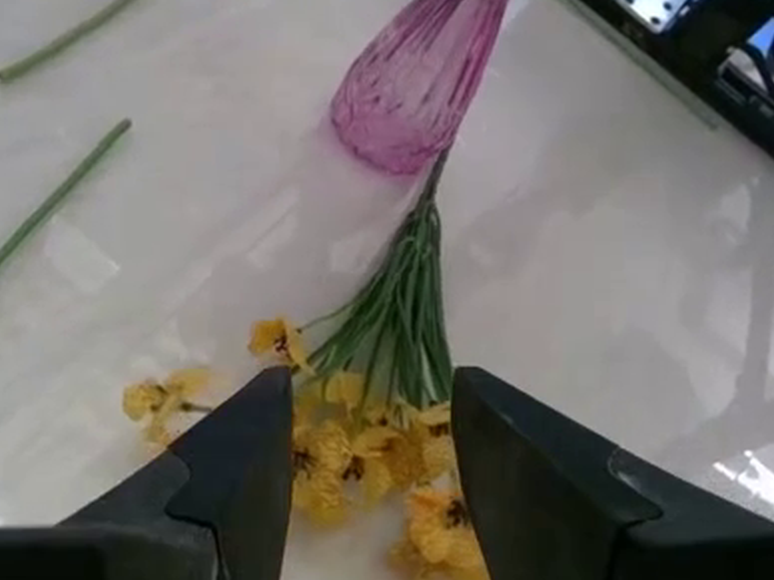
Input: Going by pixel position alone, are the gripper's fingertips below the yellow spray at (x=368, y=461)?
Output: no
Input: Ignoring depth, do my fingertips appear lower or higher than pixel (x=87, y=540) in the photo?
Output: higher
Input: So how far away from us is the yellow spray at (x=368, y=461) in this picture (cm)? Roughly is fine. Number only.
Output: 22
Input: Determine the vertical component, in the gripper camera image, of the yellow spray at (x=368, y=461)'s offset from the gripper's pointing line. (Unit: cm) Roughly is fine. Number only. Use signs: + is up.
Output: -8
